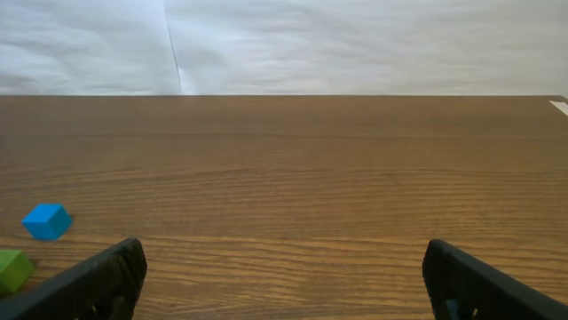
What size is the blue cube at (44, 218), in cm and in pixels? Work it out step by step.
Real size ≈ 4.2 cm
Opposite edges: (35, 206), (59, 236)
Size in pixels = √((59 - 35)² + (236 - 206)²) = 38 px
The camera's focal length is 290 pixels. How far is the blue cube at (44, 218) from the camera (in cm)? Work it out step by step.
Depth = focal length · real size / size in pixels = 290 · 4.2 / 38 = 32.1 cm
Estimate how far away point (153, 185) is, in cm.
37.8
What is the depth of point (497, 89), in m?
0.588
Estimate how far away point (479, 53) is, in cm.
54.7
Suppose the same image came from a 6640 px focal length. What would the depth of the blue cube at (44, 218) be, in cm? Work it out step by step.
Depth = focal length · real size / size in pixels = 6640 · 4.2 / 38 = 733.9 cm
